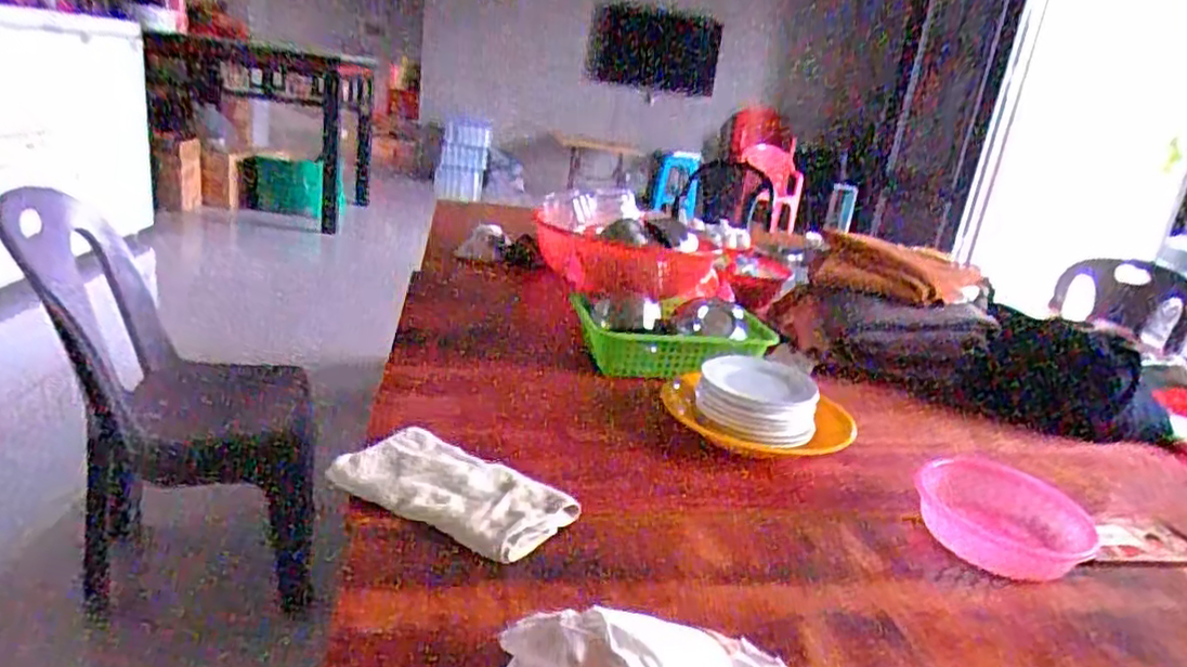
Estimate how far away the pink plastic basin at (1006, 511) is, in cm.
75.6
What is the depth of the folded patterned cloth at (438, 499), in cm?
73.0
